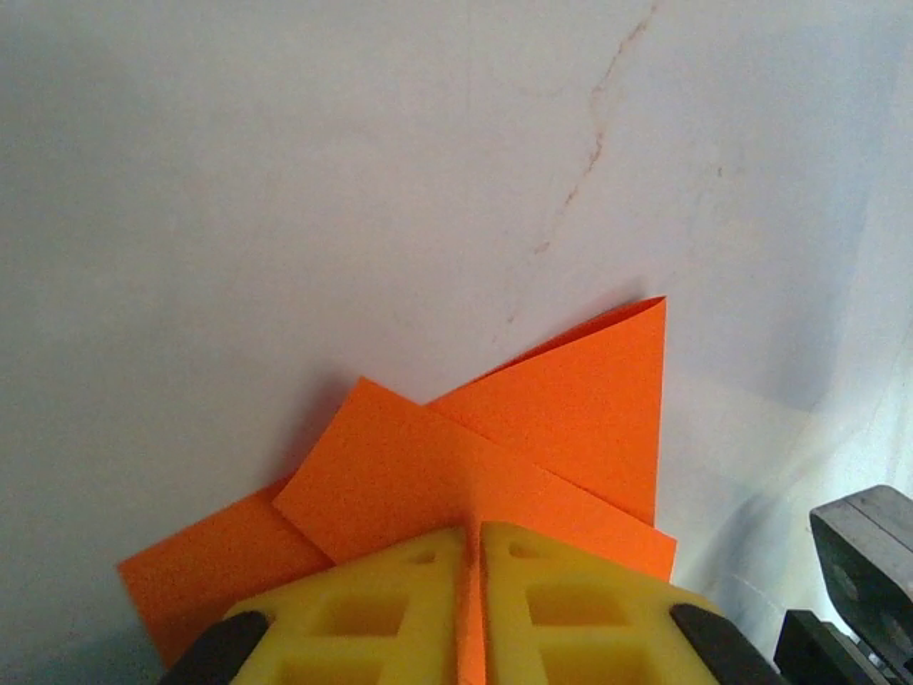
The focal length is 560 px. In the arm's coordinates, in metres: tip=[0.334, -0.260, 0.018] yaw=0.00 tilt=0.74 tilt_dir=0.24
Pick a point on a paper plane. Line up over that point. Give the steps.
Paper plane: pixel (557, 414)
Spot straight below the gripper: (463, 548)
Gap right in the image ~ 0.021 m
Gap up in the image ~ 0.018 m
Image right, in the arm's axes = (cos(yaw), sin(yaw)) = (cos(0.00), sin(0.00)) = (1.000, 0.000)
Image up, in the arm's axes = (-sin(yaw), cos(yaw)) = (0.000, 1.000)
Move = gap right * image right + gap up * image up = 0.021 * (1.000, 0.000) + 0.018 * (0.000, 1.000) = (0.021, 0.018) m
New position = tip + move = (0.334, -0.260) + (0.021, 0.018) = (0.355, -0.242) m
Distance to move = sqrt(0.021**2 + 0.018**2) = 0.028 m
Lined up before the move (within 0.02 m)? 0.028 >= 0.02, so no
